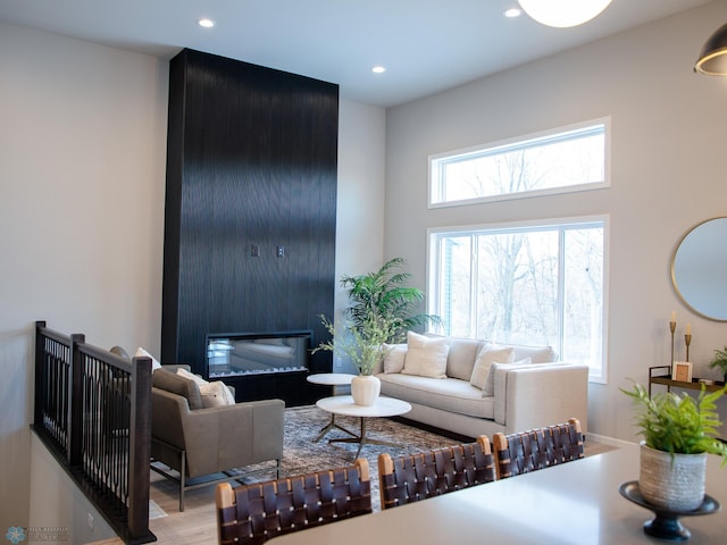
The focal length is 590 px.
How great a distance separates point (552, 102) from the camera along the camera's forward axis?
236 inches

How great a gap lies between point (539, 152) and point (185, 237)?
379 cm

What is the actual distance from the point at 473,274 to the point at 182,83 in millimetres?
3808

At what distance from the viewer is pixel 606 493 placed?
160 centimetres

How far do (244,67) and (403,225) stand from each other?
9.08 feet

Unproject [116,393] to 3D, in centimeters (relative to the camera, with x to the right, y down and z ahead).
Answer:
(-151, 74, 361)

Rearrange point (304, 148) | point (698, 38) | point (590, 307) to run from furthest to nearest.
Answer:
point (304, 148)
point (590, 307)
point (698, 38)

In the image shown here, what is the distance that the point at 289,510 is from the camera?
1.47 metres

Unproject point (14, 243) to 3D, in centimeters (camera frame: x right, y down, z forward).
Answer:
(-324, -27, 546)

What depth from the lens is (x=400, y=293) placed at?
6961mm

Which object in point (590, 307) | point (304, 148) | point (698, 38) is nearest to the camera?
point (698, 38)

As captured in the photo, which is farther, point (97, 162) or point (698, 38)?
point (97, 162)

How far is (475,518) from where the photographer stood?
1.40 m

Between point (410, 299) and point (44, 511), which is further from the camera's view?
point (410, 299)

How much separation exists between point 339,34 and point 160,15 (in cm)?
162

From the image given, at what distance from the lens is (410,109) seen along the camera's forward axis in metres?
7.69

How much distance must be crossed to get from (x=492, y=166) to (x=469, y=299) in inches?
61.7

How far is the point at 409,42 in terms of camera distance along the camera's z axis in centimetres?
577

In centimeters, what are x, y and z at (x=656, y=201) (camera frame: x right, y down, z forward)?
(253, -61, 510)

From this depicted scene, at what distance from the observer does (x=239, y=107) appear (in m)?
6.32

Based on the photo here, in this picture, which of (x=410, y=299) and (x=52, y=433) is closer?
(x=52, y=433)

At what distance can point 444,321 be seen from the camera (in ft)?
23.8

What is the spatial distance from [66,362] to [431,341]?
11.4 feet
